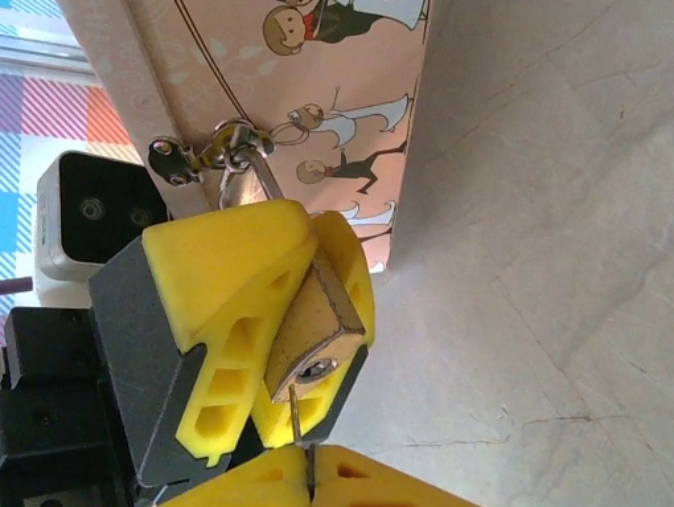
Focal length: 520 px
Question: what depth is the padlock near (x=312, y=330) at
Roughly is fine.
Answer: around 4 inches

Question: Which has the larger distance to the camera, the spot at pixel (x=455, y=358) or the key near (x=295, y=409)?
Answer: the spot at pixel (x=455, y=358)

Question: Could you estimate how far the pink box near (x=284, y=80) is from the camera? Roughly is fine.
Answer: around 5 inches

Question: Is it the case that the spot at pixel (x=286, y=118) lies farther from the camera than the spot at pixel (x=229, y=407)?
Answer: yes

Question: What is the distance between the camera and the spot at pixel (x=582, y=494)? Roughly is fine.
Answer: around 6 inches

